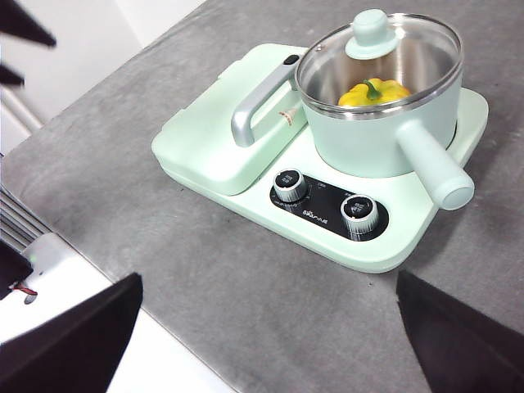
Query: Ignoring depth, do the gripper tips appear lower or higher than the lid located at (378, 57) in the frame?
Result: In the frame, the gripper tips appear lower than the lid located at (378, 57).
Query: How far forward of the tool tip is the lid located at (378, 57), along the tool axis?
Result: Projected onto the approach axis, the distance from the fingertips to the lid located at (378, 57) comes to 27.8cm.
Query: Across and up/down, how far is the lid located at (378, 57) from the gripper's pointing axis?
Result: In the end effector's frame, pointing the fingers straight at the lid located at (378, 57) calls for a shift of 10.6cm right and 6.7cm up.
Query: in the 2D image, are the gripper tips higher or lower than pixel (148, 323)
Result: The gripper tips are higher in the 2D image.
